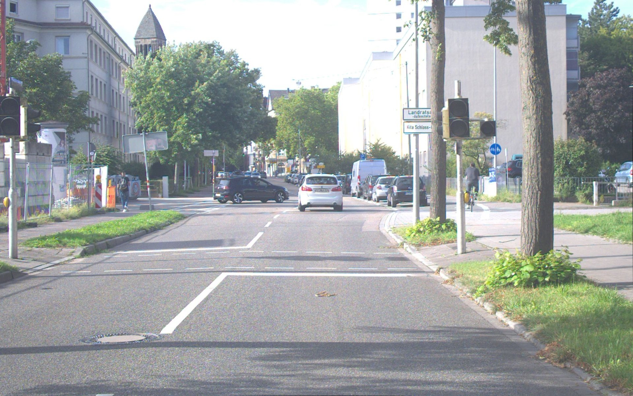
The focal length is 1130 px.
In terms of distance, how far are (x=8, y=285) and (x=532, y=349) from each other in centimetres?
986

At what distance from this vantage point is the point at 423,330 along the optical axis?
11839 millimetres

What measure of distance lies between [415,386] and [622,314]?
3420 millimetres

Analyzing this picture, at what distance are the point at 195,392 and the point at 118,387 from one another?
0.61m

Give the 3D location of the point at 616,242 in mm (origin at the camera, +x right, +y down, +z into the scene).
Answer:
(6305, 1002, 23570)

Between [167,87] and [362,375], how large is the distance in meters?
71.8

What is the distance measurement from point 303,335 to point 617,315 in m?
3.16

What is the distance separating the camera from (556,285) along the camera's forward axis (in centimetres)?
1368

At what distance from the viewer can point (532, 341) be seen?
10976 mm

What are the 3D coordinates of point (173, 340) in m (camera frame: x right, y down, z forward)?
(-1.37, 1.41, 10.94)

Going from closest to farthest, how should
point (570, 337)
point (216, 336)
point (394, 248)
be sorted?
point (570, 337)
point (216, 336)
point (394, 248)

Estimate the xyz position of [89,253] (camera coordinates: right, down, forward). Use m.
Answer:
(-4.83, 1.27, 24.26)

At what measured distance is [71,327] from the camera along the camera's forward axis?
40.2ft

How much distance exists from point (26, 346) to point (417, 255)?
14.2 metres

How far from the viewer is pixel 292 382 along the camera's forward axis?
344 inches

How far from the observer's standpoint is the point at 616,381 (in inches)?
328

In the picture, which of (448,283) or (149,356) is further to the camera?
(448,283)

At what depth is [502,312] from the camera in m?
12.8

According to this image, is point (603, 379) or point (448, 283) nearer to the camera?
point (603, 379)

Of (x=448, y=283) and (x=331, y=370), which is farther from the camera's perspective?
(x=448, y=283)

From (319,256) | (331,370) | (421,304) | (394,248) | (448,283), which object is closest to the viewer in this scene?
(331,370)

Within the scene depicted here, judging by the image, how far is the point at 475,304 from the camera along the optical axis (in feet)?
47.7

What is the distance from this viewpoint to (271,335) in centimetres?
1131
